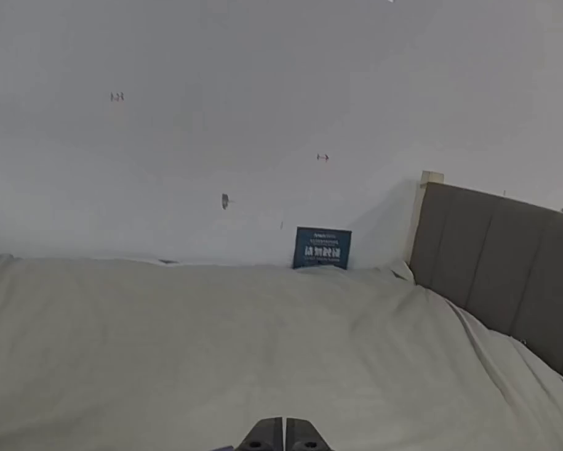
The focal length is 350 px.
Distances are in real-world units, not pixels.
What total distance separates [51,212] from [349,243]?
3.062 feet

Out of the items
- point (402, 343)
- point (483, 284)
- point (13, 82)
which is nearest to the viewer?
point (402, 343)

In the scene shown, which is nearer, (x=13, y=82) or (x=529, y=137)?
(x=13, y=82)

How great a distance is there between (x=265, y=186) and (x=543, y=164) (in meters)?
1.166

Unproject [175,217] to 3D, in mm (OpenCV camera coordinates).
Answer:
(-307, -27, 990)

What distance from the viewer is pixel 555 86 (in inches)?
44.60

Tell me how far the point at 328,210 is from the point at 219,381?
28.06 inches

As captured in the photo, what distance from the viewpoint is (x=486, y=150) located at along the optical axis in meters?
1.130

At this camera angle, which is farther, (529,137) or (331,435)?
(529,137)

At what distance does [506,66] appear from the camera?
1078 mm

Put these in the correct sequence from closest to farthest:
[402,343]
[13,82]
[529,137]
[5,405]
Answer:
[5,405] < [402,343] < [13,82] < [529,137]

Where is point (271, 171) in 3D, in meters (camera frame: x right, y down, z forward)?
(-0.029, -0.158, 1.016)

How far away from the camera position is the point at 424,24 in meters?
0.999

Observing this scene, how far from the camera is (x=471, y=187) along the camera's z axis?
3.771ft

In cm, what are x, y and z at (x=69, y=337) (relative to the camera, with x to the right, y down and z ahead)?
(-35.5, 17.5, 49.3)

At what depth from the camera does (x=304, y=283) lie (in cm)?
86.3

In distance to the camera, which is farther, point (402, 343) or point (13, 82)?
point (13, 82)

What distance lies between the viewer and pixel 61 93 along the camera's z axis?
856 millimetres

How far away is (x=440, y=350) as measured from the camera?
1.871 ft

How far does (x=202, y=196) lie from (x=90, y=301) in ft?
1.505

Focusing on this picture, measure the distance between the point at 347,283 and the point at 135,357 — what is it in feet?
1.893

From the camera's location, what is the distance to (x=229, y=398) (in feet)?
1.352

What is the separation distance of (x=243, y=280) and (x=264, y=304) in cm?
14.4
